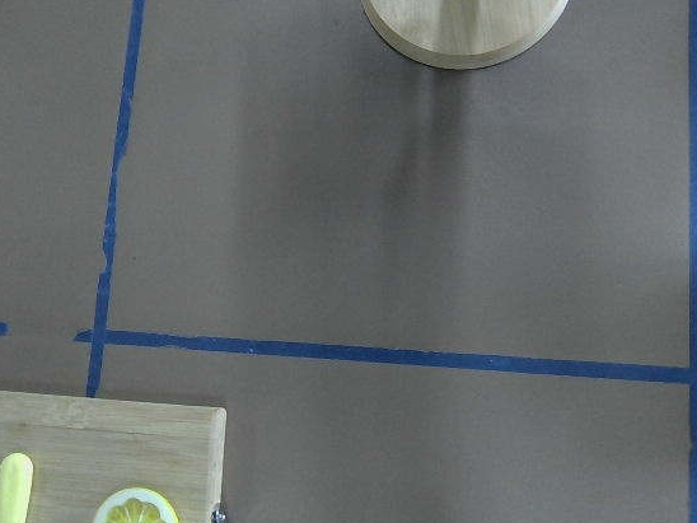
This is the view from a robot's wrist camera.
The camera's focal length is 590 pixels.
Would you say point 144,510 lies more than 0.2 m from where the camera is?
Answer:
yes
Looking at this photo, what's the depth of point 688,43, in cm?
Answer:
Close to 38.7 cm.
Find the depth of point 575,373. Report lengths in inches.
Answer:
It's roughly 14.8 in from the lens.
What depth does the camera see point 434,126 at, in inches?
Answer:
The depth is 16.0 in.
